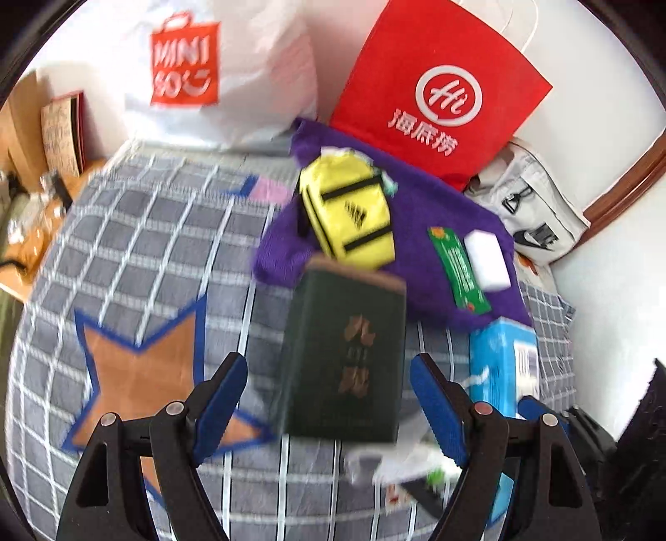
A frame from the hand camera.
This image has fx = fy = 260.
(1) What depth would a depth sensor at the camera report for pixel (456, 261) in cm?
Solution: 30.4 cm
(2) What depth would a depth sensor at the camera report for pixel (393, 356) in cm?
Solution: 16.2 cm
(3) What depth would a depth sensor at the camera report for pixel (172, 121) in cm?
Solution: 19.6 cm
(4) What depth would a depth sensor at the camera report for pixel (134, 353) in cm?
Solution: 15.3 cm
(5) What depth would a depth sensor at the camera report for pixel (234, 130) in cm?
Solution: 22.3 cm
